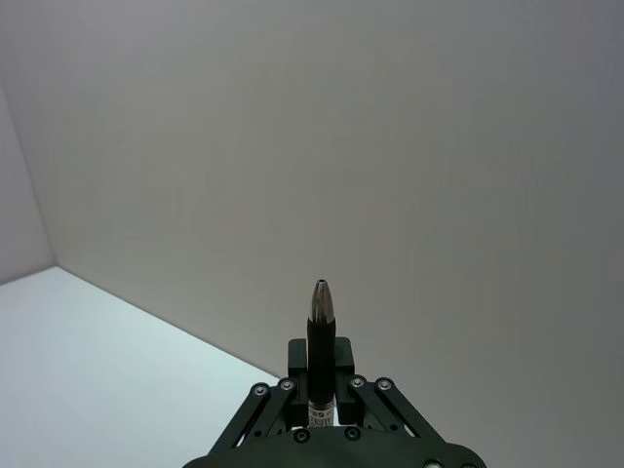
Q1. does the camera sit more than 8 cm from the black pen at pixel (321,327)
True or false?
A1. True

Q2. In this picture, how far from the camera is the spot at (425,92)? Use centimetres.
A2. Approximately 25.6 cm

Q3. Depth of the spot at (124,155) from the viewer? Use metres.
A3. Approximately 0.490 m

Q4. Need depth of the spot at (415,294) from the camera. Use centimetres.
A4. Approximately 31.5 cm

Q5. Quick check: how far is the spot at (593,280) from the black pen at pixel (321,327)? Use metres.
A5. Approximately 0.195 m

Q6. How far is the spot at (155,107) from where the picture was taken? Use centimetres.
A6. Approximately 42.3 cm

